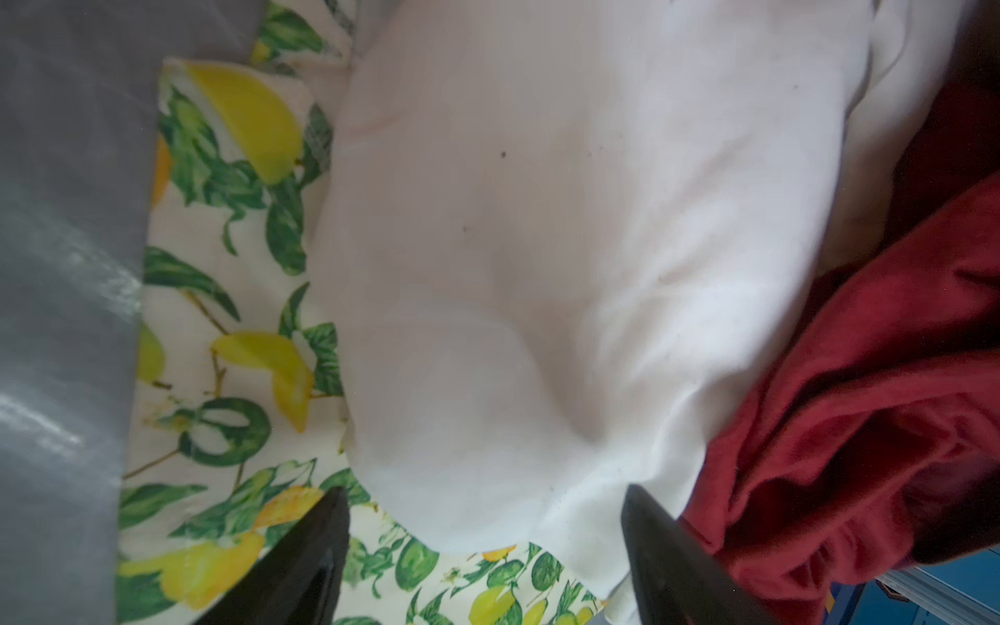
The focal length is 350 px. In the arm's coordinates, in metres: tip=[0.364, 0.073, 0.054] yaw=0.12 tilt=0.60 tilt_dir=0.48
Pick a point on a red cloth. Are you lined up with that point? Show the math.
Red cloth: pixel (859, 444)
Going straight down, the gripper lands at: (467, 484)
Offset right in the picture ~ 0.133 m
Offset up in the picture ~ -0.005 m, after correcting for the viewing angle (in raw pixels, the point is above the landing spot)
Picture right, in the arm's axes = (cos(yaw), sin(yaw)) = (cos(0.12), sin(0.12)) = (0.993, 0.120)
Picture up, in the arm's axes = (-sin(yaw), cos(yaw)) = (-0.120, 0.993)
Move = offset right * picture right + offset up * picture up = 0.133 * (0.993, 0.120) + (-0.005) * (-0.120, 0.993) = (0.133, 0.011) m
Target = tip + move = (0.364, 0.073) + (0.133, 0.011) = (0.497, 0.084) m
Length of the move = sqrt(0.133**2 + 0.011**2) = 0.133 m
Lined up (within 0.02 m)? 0.133 >= 0.02, so no
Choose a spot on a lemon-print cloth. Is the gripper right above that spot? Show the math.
Lemon-print cloth: pixel (237, 459)
Going straight down, the gripper lands at: (467, 484)
Offset right in the picture ~ -0.054 m
Offset up in the picture ~ 0.013 m
Picture right, in the arm's axes = (cos(yaw), sin(yaw)) = (cos(0.12), sin(0.12)) = (0.993, 0.120)
Picture up, in the arm's axes = (-sin(yaw), cos(yaw)) = (-0.120, 0.993)
Move = offset right * picture right + offset up * picture up = -0.054 * (0.993, 0.120) + 0.013 * (-0.120, 0.993) = (-0.055, 0.006) m
Target = tip + move = (0.364, 0.073) + (-0.055, 0.006) = (0.309, 0.079) m
Length of the move = sqrt((-0.055)**2 + 0.006**2) = 0.055 m
Lined up (within 0.02 m)? 0.055 >= 0.02, so no
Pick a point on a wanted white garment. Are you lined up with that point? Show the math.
Wanted white garment: pixel (571, 226)
Going straight down, the gripper lands at: (467, 484)
Offset right in the picture ~ 0.020 m
Offset up in the picture ~ 0.069 m
Picture right, in the arm's axes = (cos(yaw), sin(yaw)) = (cos(0.12), sin(0.12)) = (0.993, 0.120)
Picture up, in the arm's axes = (-sin(yaw), cos(yaw)) = (-0.120, 0.993)
Move = offset right * picture right + offset up * picture up = 0.020 * (0.993, 0.120) + 0.069 * (-0.120, 0.993) = (0.012, 0.071) m
Target = tip + move = (0.364, 0.073) + (0.012, 0.071) = (0.376, 0.144) m
Length of the move = sqrt(0.012**2 + 0.071**2) = 0.072 m
Lined up (within 0.02 m)? 0.072 >= 0.02, so no
